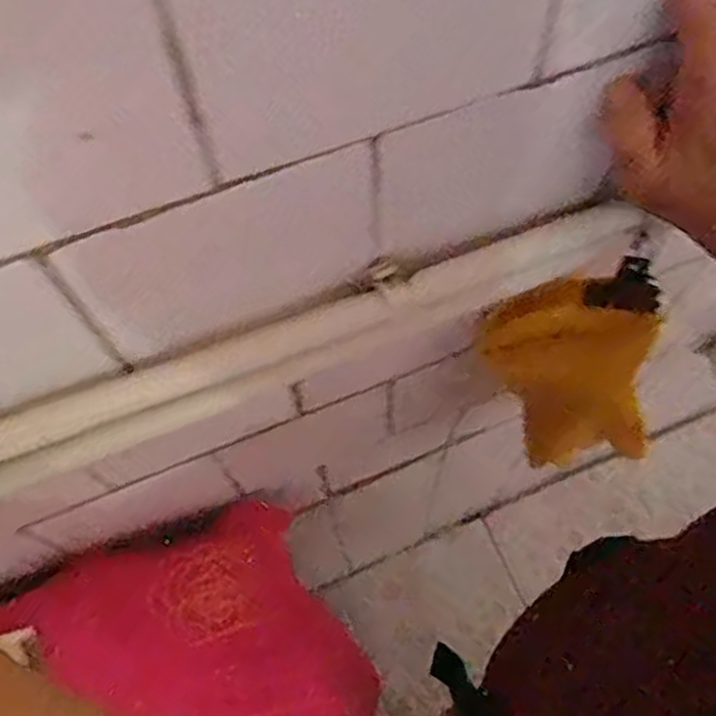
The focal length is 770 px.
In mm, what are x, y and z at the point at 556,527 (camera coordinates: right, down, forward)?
(371, 318, 1429)

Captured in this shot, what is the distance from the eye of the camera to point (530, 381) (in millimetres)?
641

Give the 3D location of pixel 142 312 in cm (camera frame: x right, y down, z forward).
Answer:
(-11.9, -2.5, 42.5)

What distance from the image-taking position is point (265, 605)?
675mm

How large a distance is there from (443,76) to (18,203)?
183 millimetres

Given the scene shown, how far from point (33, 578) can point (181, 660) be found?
0.447 feet

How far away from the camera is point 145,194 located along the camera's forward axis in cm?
32.0

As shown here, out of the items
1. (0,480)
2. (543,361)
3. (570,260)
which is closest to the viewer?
(0,480)

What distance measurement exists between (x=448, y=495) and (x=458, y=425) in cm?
67.6

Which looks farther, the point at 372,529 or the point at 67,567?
the point at 372,529

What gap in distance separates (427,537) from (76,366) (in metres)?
1.15

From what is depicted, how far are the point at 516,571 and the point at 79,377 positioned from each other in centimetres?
118.8

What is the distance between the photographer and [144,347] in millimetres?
428

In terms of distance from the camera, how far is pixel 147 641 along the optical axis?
620 mm

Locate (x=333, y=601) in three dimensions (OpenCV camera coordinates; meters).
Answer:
(-0.048, 0.465, 1.465)

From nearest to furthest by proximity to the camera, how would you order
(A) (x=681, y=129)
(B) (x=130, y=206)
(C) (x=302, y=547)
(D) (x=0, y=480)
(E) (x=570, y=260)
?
(B) (x=130, y=206)
(A) (x=681, y=129)
(D) (x=0, y=480)
(E) (x=570, y=260)
(C) (x=302, y=547)

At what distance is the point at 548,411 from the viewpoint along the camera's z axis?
2.155 feet

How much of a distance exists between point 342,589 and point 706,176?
1.22m

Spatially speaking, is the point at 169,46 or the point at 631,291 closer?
the point at 169,46

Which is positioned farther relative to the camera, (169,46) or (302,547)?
(302,547)

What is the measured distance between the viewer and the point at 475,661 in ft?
4.68

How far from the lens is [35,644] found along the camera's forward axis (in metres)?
0.60

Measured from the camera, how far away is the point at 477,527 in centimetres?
146.6
